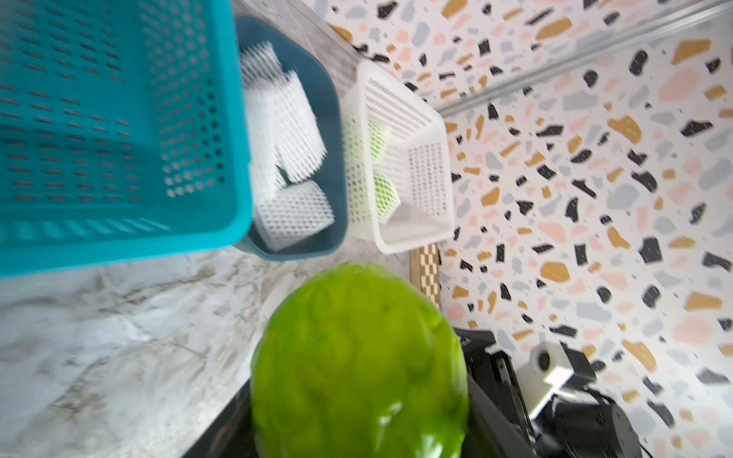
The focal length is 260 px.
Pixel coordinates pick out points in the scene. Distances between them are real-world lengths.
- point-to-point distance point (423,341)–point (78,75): 12.6 inches
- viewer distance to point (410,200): 25.6 inches
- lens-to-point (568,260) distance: 26.3 inches
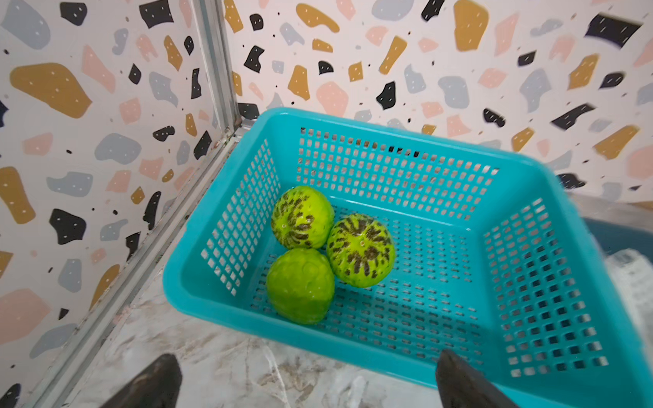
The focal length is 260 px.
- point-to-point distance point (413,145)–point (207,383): 12.7 inches
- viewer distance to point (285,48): 15.9 inches
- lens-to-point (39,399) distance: 8.1 inches
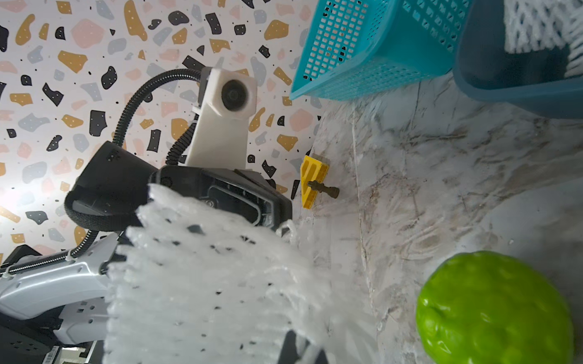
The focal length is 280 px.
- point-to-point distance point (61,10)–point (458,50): 30.3 inches
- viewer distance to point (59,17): 24.0 inches
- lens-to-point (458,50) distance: 7.6 inches
